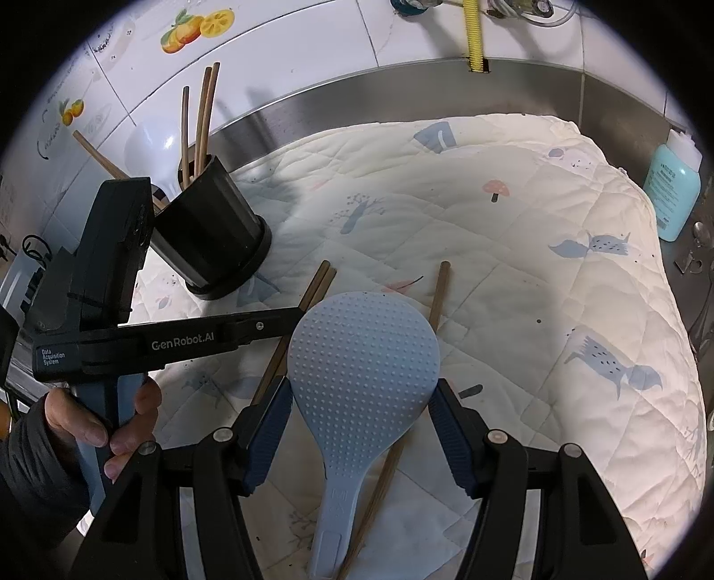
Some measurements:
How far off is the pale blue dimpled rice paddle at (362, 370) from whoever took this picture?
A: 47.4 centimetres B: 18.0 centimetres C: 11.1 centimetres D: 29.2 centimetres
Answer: C
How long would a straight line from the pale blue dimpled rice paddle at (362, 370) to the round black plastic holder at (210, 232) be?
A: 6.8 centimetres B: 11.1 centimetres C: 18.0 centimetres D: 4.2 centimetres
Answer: C
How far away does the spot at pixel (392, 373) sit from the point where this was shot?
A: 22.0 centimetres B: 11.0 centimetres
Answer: B
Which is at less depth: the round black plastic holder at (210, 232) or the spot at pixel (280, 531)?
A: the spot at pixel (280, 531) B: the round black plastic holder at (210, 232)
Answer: A
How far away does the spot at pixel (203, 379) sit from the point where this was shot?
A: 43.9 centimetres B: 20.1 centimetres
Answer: B
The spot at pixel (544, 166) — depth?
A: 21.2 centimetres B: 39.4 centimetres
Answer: A
